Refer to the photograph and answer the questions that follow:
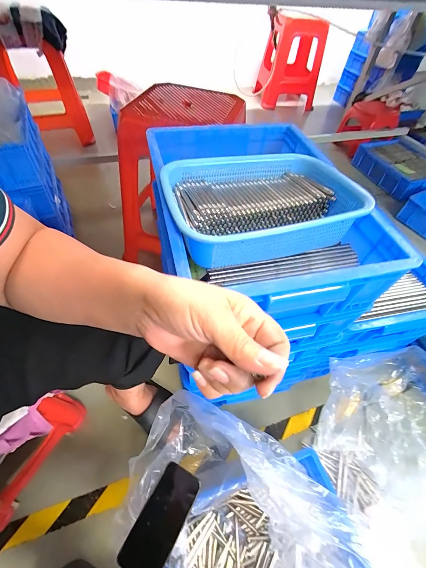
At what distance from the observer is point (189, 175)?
16.96 inches

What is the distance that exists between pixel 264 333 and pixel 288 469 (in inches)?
11.12

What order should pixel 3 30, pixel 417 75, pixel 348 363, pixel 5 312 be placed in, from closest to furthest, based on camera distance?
pixel 5 312 < pixel 348 363 < pixel 3 30 < pixel 417 75

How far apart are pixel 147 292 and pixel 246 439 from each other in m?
0.31

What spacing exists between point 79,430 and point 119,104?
5.132 ft

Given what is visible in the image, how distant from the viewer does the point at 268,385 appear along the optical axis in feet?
0.58

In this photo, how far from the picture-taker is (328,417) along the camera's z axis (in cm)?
61.5

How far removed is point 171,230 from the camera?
0.33m

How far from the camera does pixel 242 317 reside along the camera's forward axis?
0.20 meters

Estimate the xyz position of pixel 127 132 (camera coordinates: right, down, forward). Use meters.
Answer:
(-0.212, -0.371, 0.646)

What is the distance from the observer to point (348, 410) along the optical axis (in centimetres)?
52.2

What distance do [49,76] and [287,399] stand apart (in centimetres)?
212.3

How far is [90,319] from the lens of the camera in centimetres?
24.8

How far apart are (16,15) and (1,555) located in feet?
5.51

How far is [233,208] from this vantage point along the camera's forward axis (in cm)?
41.3

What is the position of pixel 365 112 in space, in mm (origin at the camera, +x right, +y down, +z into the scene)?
(884, -995, 1580)

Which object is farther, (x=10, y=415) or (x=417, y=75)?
(x=417, y=75)

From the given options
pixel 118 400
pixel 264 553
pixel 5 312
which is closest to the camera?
pixel 5 312

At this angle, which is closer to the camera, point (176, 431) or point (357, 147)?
point (176, 431)

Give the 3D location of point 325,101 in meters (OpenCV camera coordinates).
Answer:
(0.949, -1.547, 2.299)

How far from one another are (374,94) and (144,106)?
1.90 meters

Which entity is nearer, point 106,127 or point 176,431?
point 176,431

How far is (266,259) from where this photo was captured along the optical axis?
0.39 meters
